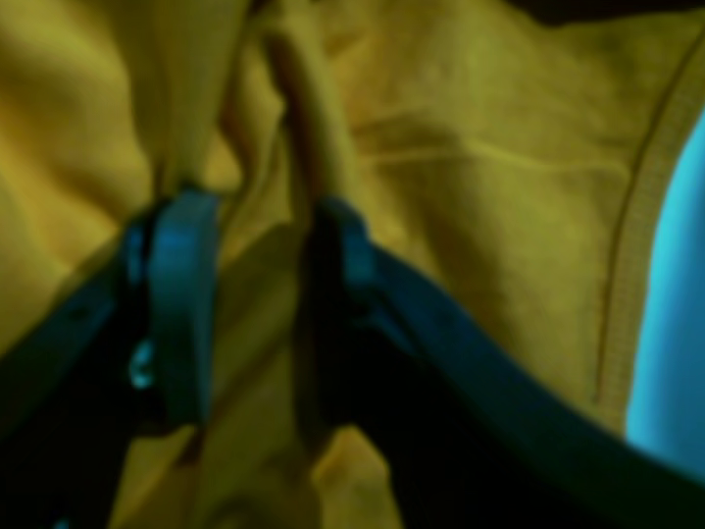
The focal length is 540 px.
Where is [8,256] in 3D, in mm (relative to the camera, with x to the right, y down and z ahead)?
(-60, -1, 86)

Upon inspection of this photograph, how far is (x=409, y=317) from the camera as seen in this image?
0.08 m

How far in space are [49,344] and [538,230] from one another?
96 millimetres

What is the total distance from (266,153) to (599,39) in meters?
0.08

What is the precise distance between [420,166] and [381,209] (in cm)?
1.2

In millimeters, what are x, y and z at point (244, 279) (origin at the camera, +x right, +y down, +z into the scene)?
(-22, 3, 105)

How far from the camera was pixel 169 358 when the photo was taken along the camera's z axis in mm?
84

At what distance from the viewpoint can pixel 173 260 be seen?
0.08 metres

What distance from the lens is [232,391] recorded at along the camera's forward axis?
3.92 inches

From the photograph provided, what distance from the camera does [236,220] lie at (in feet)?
0.34

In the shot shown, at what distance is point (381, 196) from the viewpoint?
0.12 m

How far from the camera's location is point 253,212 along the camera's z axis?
0.351 ft

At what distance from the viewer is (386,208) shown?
11.8cm

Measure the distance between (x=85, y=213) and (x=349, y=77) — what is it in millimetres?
64

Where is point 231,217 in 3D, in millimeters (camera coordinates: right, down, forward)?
(-24, -9, 104)

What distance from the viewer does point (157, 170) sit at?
0.10 metres

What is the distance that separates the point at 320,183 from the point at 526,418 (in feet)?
0.20

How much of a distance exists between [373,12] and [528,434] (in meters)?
0.10
